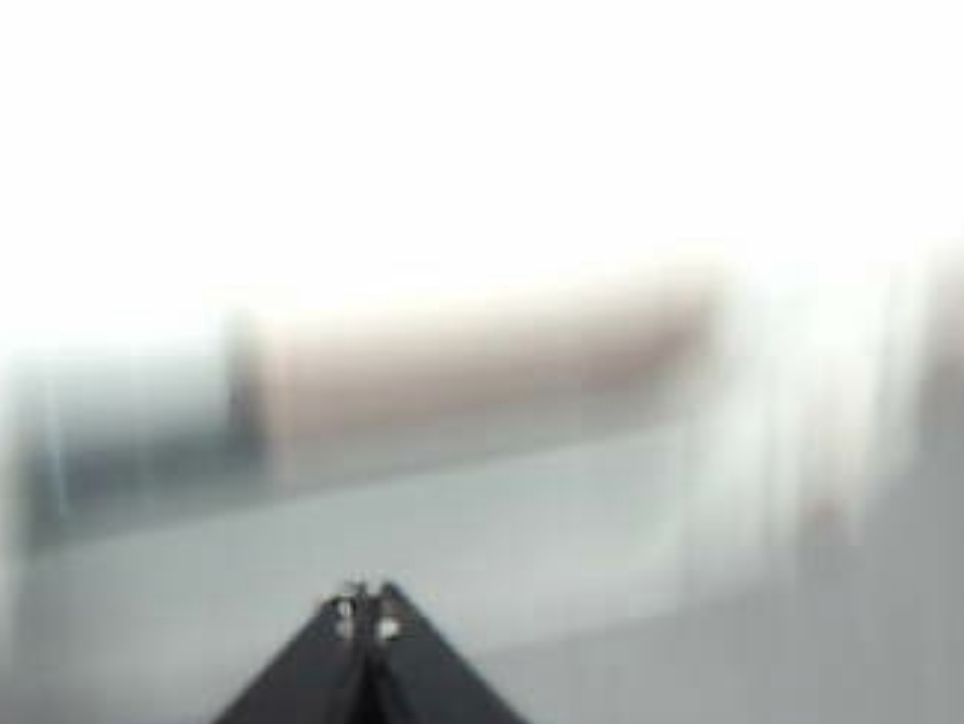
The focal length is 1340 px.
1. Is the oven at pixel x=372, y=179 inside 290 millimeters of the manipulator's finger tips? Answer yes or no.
yes
